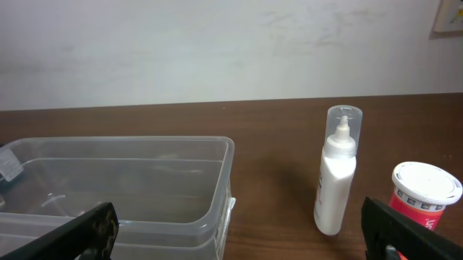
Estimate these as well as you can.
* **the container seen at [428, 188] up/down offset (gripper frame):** 2 inches down.
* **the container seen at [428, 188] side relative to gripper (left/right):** Right.
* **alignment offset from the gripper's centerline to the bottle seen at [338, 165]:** 4 inches to the right / 2 inches down.
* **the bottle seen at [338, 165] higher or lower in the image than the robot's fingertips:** Higher.
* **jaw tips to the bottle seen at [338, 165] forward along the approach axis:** 5 inches.
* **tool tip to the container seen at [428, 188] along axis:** 3 inches.
